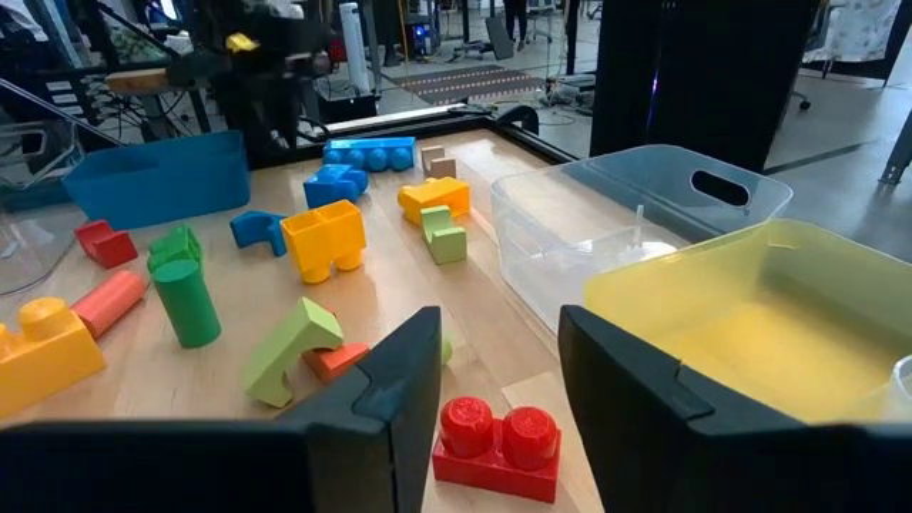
For pointing straight at the small red block located at <328, 362>, is the needed shift up or down in the camera frame?
Down.
What is the current distance between the fingertips and the long green block located at <308, 329>? A rough figure will do.
8 inches.
The small red block located at <328, 362> on the left side of the tool?
Yes.
